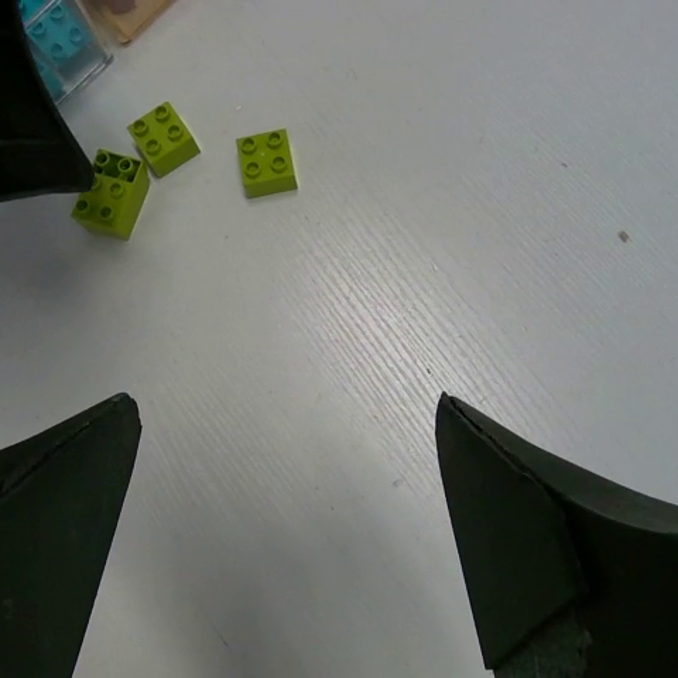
<question>Would the lime-green lego at (165, 144) have to shift left in the image to move horizontally toward the lime brick at (267, 163)?</question>
<answer>no</answer>
<question>If the lime-green lego at (165, 144) and the lime brick at (267, 163) swapped places, which one would move rightward in the picture, the lime brick at (267, 163) or the lime-green lego at (165, 144)?</question>
<answer>the lime-green lego</answer>
